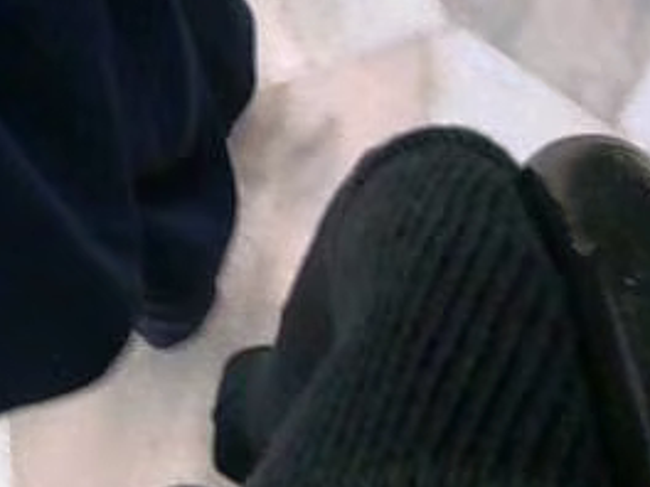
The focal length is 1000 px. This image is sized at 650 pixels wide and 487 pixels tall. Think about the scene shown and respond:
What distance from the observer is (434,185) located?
0.071 m

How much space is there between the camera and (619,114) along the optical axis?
0.799m

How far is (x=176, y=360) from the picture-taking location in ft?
2.354

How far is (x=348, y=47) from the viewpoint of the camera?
2.680 feet

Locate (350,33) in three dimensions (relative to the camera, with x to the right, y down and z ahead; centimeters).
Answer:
(2.3, -17.3, 82.2)

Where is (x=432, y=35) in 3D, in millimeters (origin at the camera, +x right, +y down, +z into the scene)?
(89, -171, 822)

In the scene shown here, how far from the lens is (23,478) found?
0.687 m

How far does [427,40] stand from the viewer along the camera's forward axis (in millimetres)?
820

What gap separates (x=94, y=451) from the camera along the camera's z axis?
694 millimetres

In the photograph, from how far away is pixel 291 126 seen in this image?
0.793 m

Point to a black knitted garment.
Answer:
(461,402)
